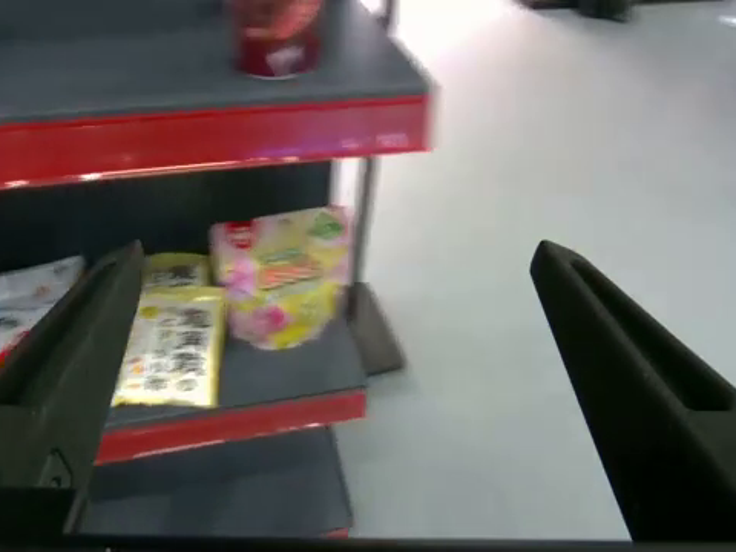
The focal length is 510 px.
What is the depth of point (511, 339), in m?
1.413
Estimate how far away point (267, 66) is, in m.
0.360
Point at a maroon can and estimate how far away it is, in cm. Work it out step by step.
Position in the image: (273, 62)
Endpoints: (238, 39), (318, 39)
Size in pixels = 318 - 238 = 80 px
Actual size ~ 5.7 cm
Distance = focal length * actual size / size in pixels = 510 * 5.7 / 80 = 36.3 cm
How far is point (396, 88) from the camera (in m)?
0.365
